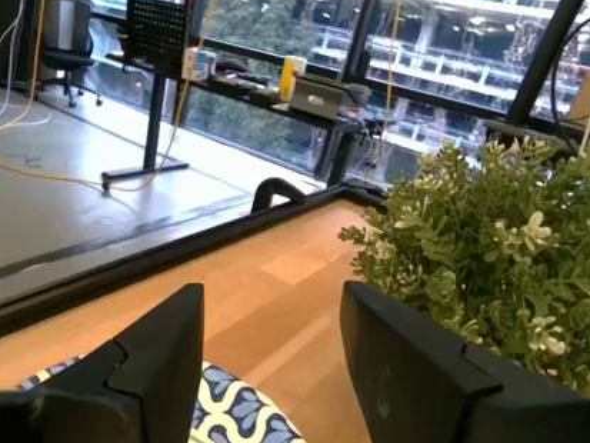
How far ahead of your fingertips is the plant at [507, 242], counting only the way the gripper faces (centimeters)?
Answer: 12cm.
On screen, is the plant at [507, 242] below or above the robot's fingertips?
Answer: Above.
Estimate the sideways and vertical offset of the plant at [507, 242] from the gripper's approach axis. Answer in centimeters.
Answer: 13cm right, 3cm down.
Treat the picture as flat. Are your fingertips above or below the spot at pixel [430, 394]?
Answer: Above.
